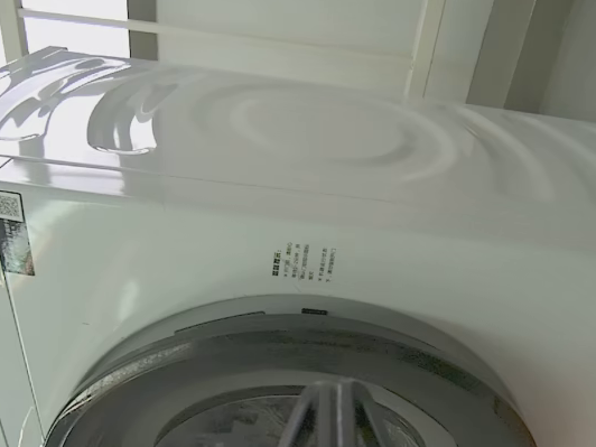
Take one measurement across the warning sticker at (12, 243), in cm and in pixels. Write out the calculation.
True size ≈ 6.2 cm
Endpoints: (3, 191), (18, 274)
Apparent size = √((18 - 3)² + (274 - 191)²) = 84 px
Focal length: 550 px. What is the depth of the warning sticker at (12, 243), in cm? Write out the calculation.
Distance from the camera = focal length · true size / apparent size = 550 · 6.2 / 84 = 40.6 cm
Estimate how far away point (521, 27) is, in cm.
99.2
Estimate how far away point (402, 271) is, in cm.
40.8
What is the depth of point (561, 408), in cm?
48.3
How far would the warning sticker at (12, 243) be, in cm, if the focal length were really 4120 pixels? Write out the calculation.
Distance from the camera = focal length · true size / apparent size = 4120 · 6.2 / 84 = 304.1 cm
